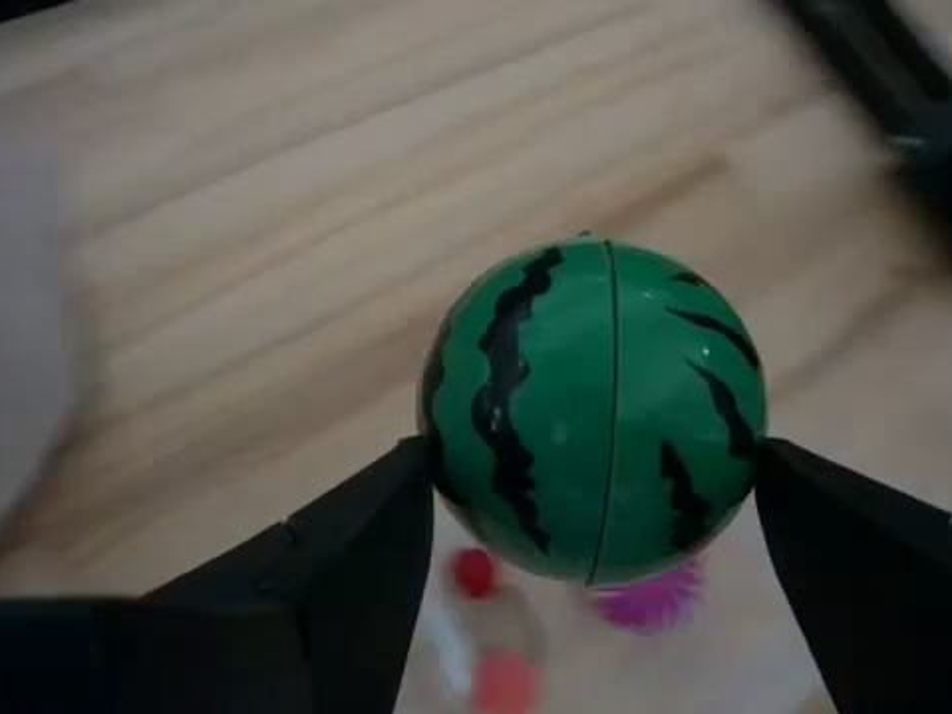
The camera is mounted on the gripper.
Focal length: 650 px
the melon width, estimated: 52 millimeters
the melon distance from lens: 89 millimeters
